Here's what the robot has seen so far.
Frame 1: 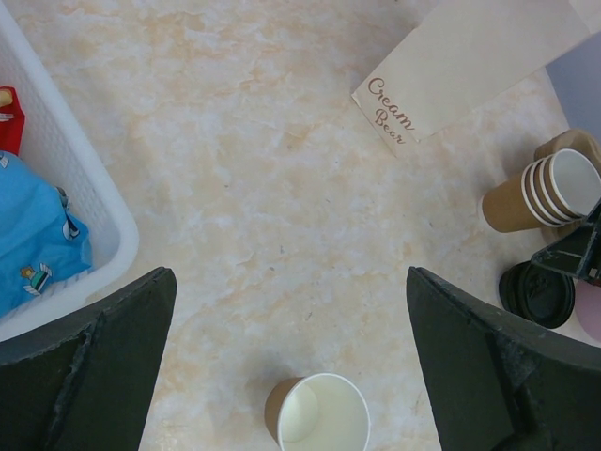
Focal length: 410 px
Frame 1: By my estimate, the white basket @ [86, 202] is 35.1 centimetres from the camera.
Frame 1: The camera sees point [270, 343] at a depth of 44.5 centimetres.
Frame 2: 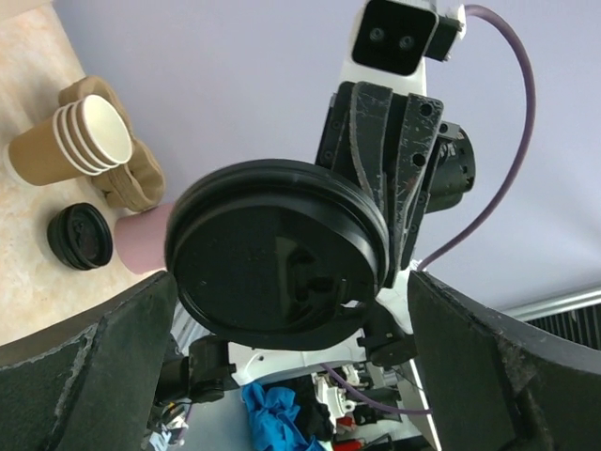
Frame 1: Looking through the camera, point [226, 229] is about 45.9 centimetres away.
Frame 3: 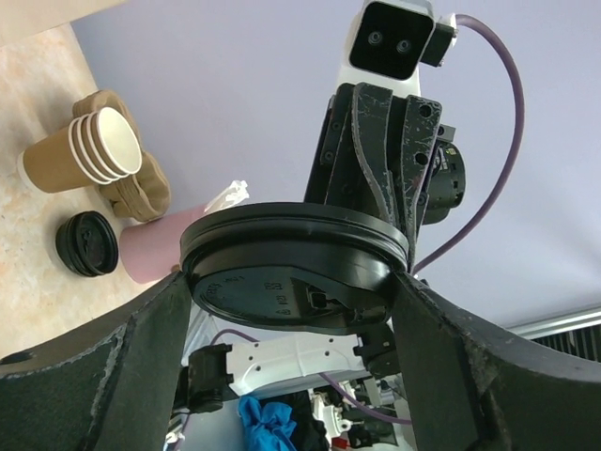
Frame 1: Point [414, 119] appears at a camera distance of 51.4 centimetres.
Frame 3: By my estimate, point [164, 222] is 68.0 centimetres from the camera.
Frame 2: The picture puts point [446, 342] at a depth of 11.0 centimetres.
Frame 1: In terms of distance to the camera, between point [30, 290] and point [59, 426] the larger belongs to point [30, 290].
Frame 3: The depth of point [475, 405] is 7.8 centimetres.
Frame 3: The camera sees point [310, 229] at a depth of 12.3 centimetres.
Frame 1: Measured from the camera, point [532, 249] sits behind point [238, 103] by 12.1 centimetres.
